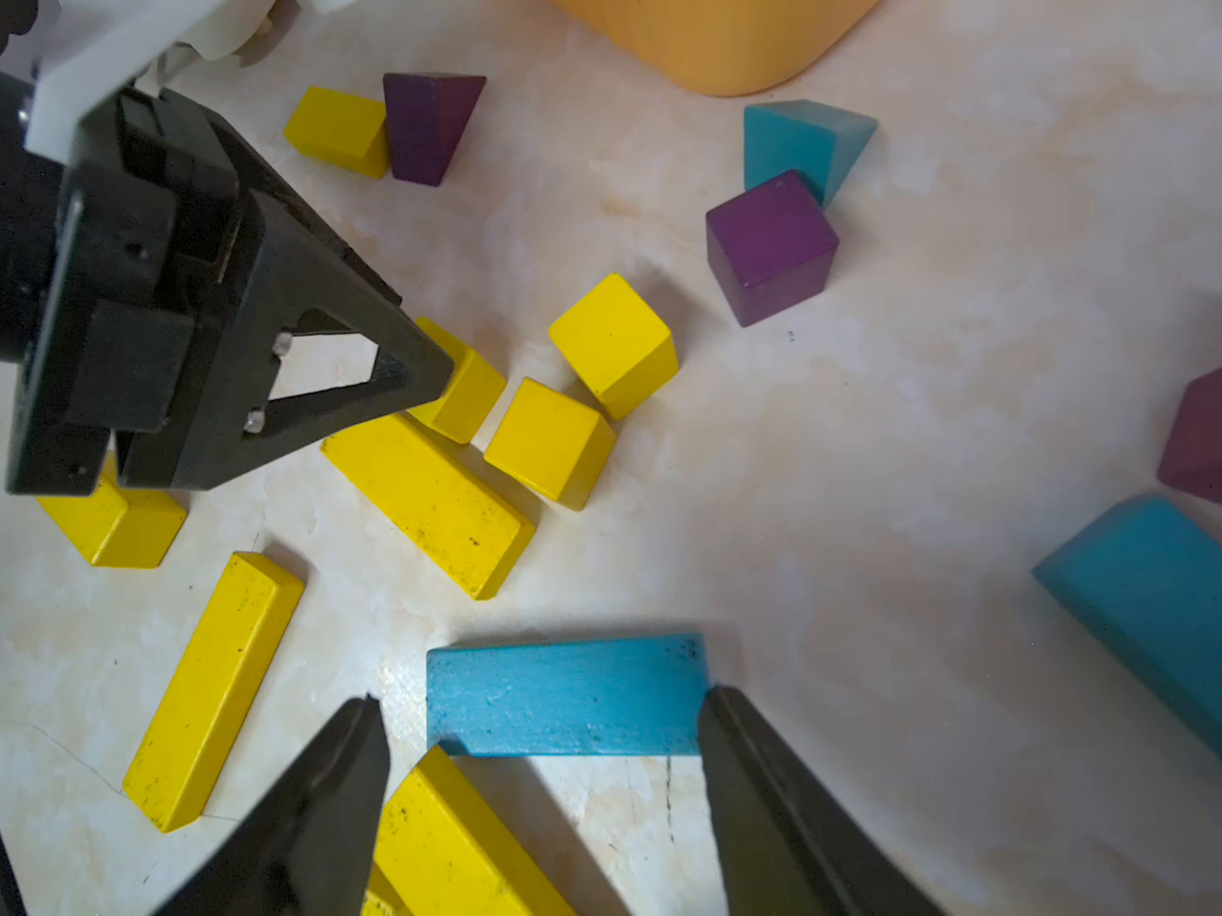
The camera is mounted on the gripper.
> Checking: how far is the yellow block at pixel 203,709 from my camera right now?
Approximately 8.0 in.
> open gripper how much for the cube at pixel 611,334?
Approximately 1.2 in.
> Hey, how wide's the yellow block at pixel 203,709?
Approximately 1.3 in.
